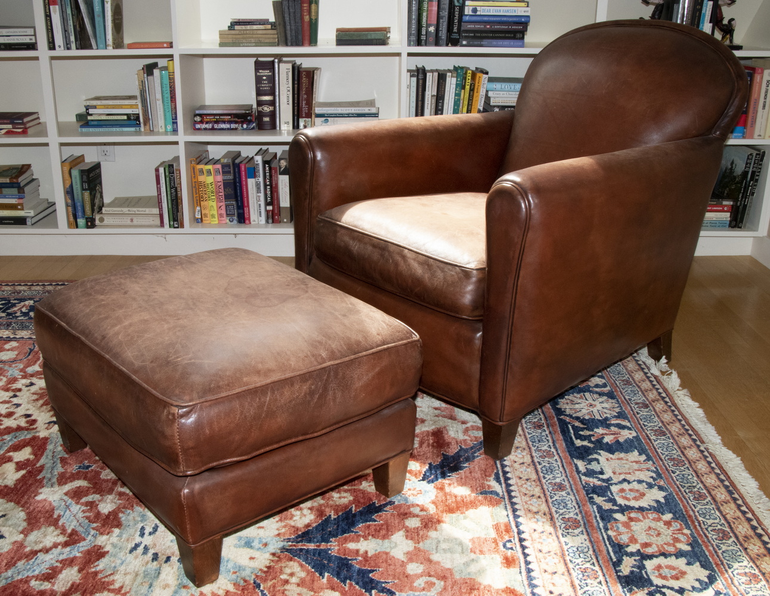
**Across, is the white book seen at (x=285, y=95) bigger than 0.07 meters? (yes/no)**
no

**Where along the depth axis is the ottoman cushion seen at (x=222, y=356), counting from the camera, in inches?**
92.1

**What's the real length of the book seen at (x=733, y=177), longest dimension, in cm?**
27.6

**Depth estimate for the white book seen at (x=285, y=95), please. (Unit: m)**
3.806

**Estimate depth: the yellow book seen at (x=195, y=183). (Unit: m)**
3.833

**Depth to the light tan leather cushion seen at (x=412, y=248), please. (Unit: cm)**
273.9

